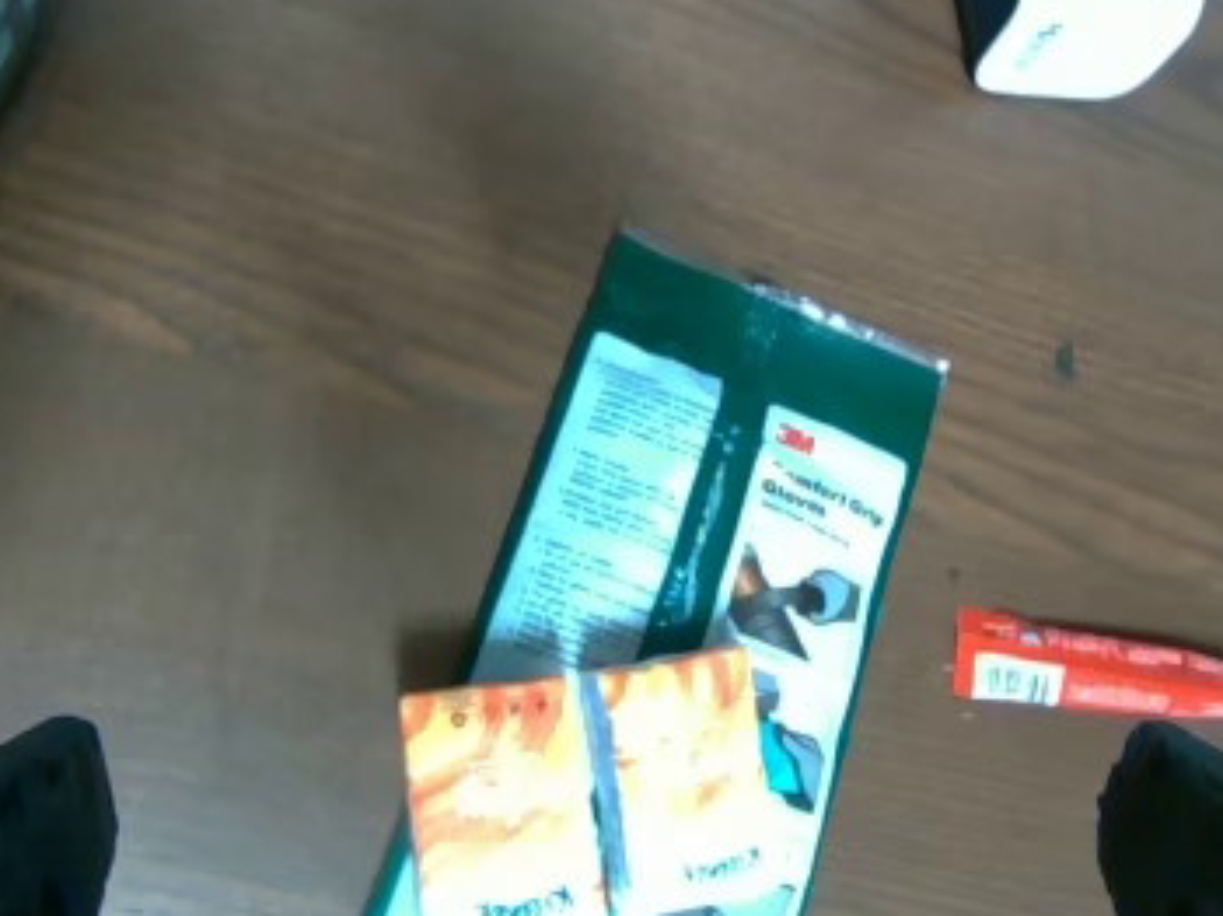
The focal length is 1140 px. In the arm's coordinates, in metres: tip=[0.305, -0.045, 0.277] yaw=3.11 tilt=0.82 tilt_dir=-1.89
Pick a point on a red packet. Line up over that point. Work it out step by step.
Red packet: pixel (1029, 662)
Where the gripper would land: (335, 765)
Error right in the image ~ 0.254 m
Error up in the image ~ 0.038 m
Image right, in the arm's axes = (cos(yaw), sin(yaw)) = (cos(3.11), sin(3.11)) = (-1.000, 0.032)
Image up, in the arm's axes = (-sin(yaw), cos(yaw)) = (-0.032, -1.000)
Move = error right * image right + error up * image up = 0.254 * (-1.000, 0.032) + 0.038 * (-0.032, -1.000) = (-0.255, -0.030) m
Target = tip + move = (0.305, -0.045) + (-0.255, -0.030) = (0.050, -0.075) m
Length of the move = sqrt((-0.255)**2 + (-0.030)**2) = 0.257 m
Lined up before moving (within 0.02 m)? 0.257 >= 0.02, so no
